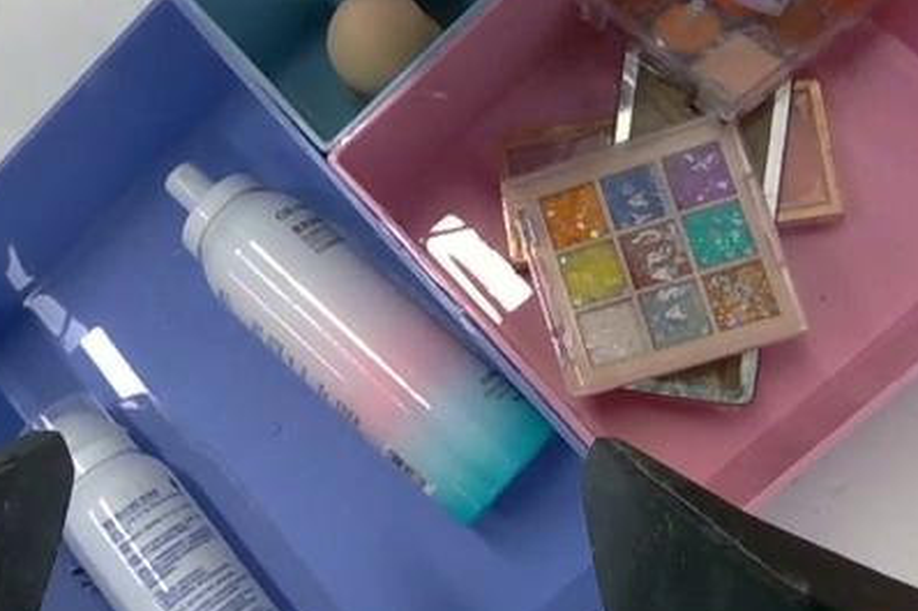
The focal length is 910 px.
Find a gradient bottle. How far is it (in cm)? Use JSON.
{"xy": [411, 388], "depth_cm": 27.7}
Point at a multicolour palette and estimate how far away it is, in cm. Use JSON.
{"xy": [646, 234], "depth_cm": 27.0}
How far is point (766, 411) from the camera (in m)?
0.29
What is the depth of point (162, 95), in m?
0.32
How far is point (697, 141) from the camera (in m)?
0.27
